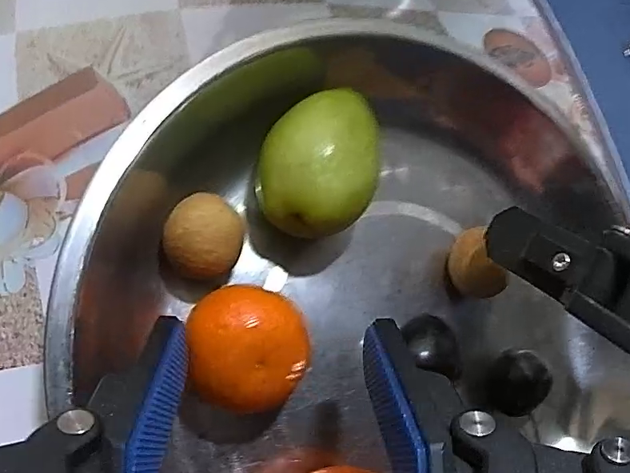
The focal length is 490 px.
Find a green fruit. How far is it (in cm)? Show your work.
Pixel: (317, 161)
Edge pixels: (315, 94), (319, 236)
Size in pixels = sqrt((319 - 315)^2 + (236 - 94)^2) = 142 px
Real size: about 4.5 cm
Depth = focal length * real size / size in pixels = 490 * 4.5 / 142 = 15.5 cm
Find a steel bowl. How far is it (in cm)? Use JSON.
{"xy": [468, 139], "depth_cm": 19.5}
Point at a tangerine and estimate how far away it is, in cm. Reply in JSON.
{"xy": [246, 334], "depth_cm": 12.3}
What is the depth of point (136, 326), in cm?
13.5
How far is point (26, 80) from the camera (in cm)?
15.8
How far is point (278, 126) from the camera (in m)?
0.152
